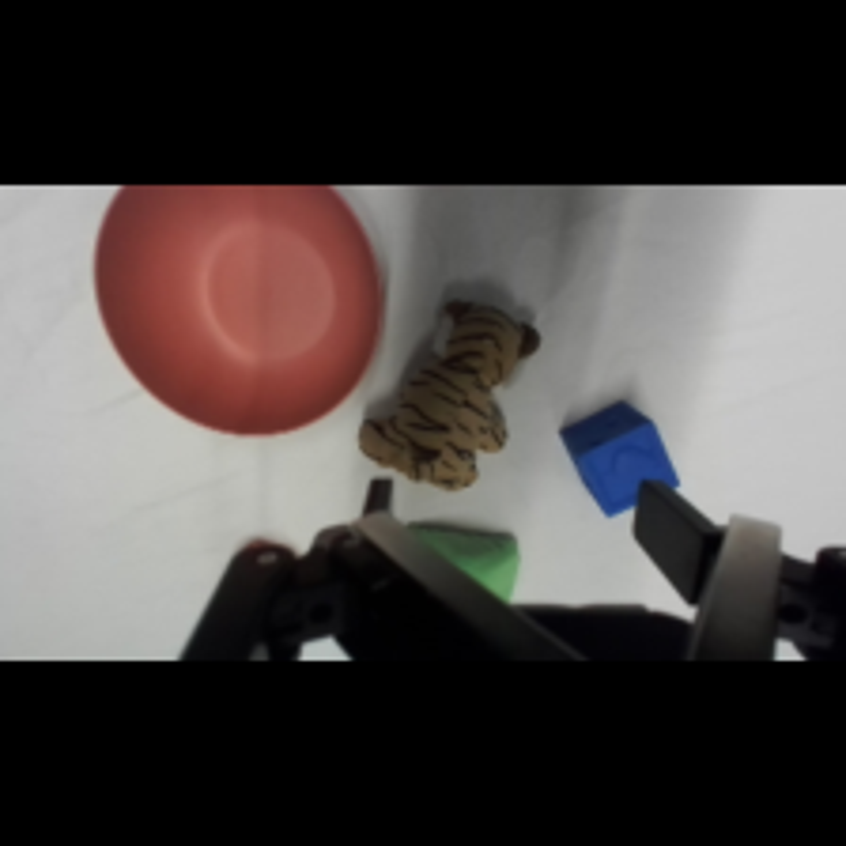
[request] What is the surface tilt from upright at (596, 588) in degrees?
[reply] 90
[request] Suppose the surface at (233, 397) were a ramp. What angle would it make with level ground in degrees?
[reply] 64
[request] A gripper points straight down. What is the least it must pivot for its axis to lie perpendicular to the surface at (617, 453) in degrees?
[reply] 2
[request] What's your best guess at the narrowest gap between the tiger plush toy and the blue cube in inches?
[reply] 1.6
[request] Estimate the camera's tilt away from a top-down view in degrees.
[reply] 17
